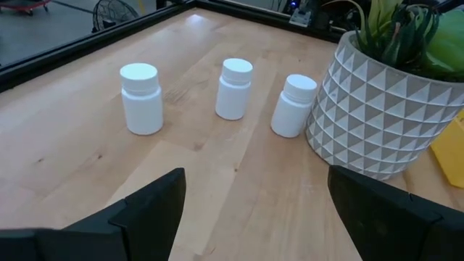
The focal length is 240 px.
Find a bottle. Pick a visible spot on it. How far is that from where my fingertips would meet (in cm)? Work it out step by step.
Where the fingertips would meet: pixel (255, 174), depth ≈ 11.0 cm
Bottle: pixel (141, 90), depth ≈ 23.0 cm
Ahead = object depth - fingertip depth = 23.0 - 11.0 = 12.0 cm
Right of the fingertips ≈ -10.1 cm
Down from the fingertips ≈ -6.1 cm
Straight-line distance = √(ahead² + right² + down²) = √(12.0² + (-10.1)² + (-6.1)²) = 16.8 cm
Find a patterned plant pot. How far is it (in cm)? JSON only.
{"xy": [384, 109], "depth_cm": 20.9}
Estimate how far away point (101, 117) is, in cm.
27.7
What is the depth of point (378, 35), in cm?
21.0
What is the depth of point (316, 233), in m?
0.208
